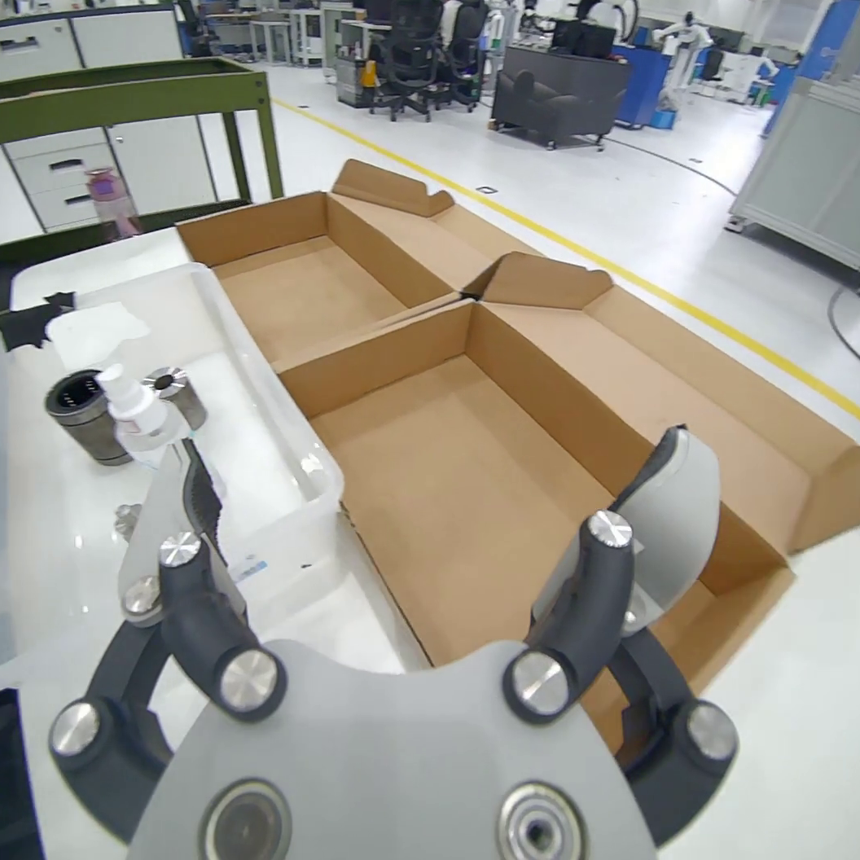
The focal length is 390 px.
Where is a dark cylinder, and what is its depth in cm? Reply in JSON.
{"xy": [72, 413], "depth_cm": 28.3}
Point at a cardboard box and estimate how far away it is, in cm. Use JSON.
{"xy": [475, 428], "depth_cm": 36.8}
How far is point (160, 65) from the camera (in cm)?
78.5
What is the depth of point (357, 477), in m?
0.331
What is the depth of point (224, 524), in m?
0.306
